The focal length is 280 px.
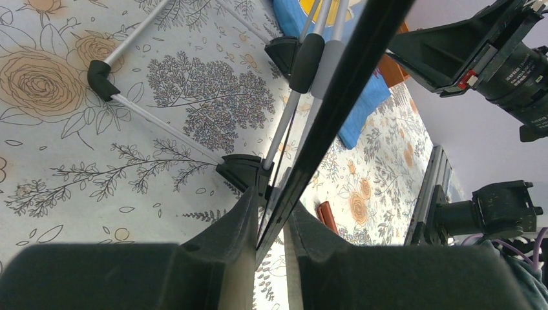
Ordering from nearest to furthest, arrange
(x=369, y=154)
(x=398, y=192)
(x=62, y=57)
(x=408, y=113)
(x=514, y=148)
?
1. (x=62, y=57)
2. (x=369, y=154)
3. (x=398, y=192)
4. (x=408, y=113)
5. (x=514, y=148)

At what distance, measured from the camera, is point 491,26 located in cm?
26.9

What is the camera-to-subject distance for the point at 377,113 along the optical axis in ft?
1.65

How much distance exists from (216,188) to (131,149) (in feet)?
0.21

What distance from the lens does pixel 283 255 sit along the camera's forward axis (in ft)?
0.78

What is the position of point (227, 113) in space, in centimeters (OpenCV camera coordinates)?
(-4.1, -3.9, 24.2)

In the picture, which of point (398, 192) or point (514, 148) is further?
point (514, 148)

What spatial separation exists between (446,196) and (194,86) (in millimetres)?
625

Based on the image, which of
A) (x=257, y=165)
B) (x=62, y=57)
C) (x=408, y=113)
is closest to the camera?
(x=62, y=57)

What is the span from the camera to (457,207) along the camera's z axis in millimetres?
521

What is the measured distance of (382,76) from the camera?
1.745ft

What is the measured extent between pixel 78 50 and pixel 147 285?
19.2cm

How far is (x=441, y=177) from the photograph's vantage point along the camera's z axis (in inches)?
26.51

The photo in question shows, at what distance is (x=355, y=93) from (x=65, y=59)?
18.1cm

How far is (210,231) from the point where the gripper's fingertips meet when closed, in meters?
0.07

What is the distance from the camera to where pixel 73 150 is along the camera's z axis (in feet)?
0.50

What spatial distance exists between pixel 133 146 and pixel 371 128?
0.38 metres

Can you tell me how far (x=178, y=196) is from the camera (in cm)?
18.6

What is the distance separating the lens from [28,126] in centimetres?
14.1

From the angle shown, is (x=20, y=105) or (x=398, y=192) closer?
(x=20, y=105)

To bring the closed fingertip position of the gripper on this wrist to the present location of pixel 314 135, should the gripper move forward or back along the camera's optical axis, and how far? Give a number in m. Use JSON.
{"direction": "back", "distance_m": 0.080}

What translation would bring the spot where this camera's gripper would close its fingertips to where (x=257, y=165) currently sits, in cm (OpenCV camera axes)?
(-1.2, -1.3, 6.8)

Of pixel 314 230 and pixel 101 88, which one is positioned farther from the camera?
pixel 101 88

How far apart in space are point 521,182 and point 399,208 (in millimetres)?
217

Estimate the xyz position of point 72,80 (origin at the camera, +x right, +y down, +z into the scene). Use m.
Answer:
(-0.119, -0.045, 0.161)

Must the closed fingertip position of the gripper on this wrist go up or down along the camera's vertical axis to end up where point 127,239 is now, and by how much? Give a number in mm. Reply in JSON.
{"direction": "down", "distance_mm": 28}

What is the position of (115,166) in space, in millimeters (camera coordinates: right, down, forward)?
(-95, 5, 164)
